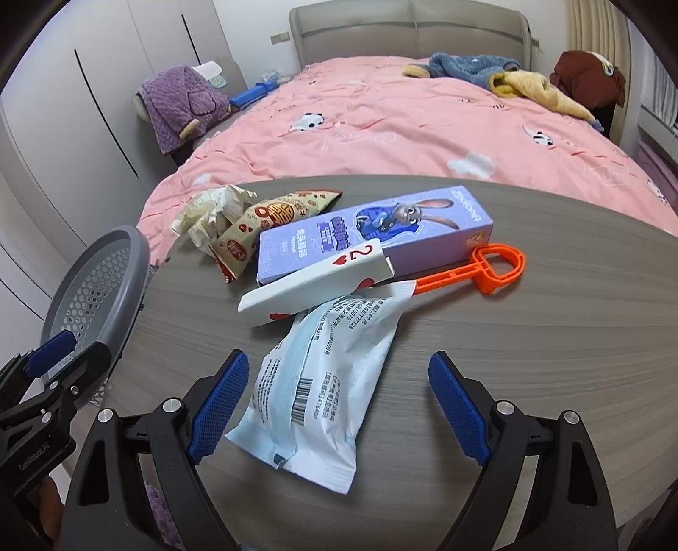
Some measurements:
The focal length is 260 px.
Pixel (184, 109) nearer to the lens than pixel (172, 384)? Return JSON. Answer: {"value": false}
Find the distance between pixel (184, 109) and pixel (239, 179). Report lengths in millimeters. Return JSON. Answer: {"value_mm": 934}
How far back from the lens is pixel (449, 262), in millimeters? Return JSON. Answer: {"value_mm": 162}
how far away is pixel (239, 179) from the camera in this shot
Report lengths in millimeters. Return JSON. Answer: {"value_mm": 466}
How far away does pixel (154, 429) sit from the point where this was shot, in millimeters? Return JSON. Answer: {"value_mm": 54}
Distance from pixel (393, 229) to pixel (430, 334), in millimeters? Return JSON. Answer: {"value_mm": 65}
